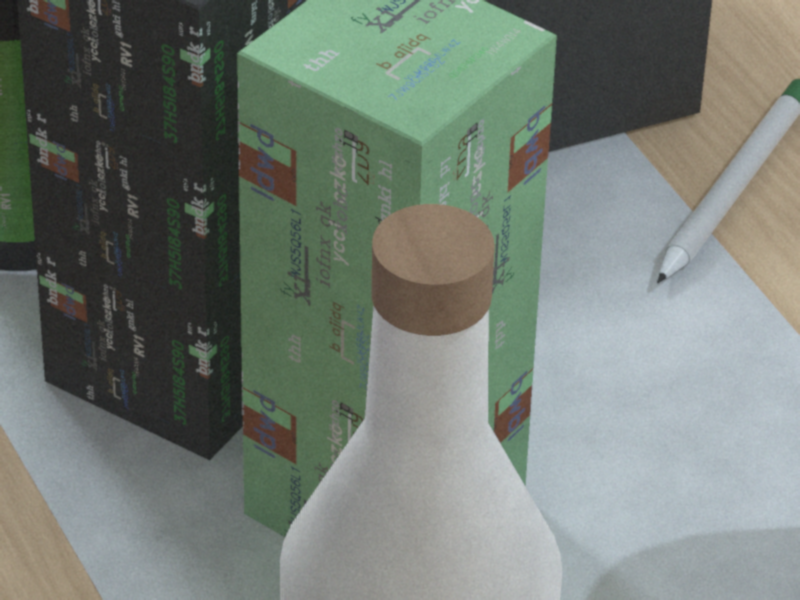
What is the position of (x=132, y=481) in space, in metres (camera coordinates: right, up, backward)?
(-0.095, -0.064, -1.155)

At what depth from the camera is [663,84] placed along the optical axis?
4.252ft

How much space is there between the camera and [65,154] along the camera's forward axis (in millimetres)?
1107

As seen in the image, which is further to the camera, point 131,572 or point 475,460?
point 131,572

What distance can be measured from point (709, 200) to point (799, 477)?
142mm

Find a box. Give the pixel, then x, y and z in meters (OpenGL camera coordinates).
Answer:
[352,160], at (-0.015, 0.043, -0.999)

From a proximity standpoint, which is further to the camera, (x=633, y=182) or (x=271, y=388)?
(x=633, y=182)

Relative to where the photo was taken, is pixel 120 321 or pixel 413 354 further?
pixel 120 321

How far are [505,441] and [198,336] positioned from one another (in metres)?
0.112

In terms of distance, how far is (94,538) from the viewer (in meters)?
1.134

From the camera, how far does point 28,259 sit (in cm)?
123.2

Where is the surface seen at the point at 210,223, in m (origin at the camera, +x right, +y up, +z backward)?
(-0.064, 0.026, -1.091)

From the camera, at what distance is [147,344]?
1.143m

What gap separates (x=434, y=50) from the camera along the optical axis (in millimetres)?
1007

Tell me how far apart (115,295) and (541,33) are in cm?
20.5

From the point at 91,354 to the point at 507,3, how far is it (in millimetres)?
213

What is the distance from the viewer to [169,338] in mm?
1134

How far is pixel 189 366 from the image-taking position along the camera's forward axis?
1137 mm
